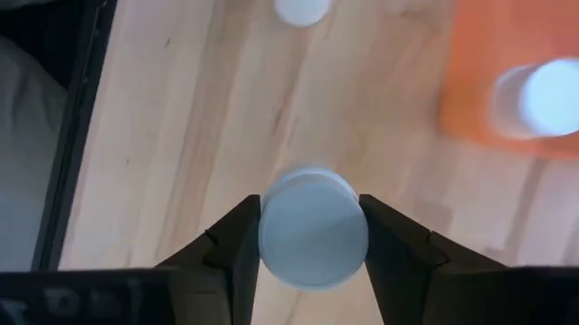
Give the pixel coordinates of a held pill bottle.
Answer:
(313, 225)

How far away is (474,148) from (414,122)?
0.154ft

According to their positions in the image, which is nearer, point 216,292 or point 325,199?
point 216,292

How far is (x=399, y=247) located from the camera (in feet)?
0.234

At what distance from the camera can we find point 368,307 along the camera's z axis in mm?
219

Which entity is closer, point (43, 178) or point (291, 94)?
point (291, 94)

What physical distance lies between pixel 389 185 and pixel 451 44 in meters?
0.108

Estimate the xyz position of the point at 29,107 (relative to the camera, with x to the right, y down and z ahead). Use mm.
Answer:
(-426, -89, 481)

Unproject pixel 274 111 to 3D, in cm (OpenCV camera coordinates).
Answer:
(-0.9, -3.6, 21.3)

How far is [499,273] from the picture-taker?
4.2cm

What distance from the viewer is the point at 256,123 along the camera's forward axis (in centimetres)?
21.4

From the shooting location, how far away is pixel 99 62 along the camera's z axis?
219 millimetres

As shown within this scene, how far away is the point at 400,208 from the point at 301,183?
0.473 ft

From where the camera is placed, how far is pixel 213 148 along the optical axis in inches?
8.45

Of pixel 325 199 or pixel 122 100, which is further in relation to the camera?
pixel 122 100

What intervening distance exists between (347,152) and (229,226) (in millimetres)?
146

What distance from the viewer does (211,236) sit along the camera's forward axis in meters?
0.074

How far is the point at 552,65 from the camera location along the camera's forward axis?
0.459ft
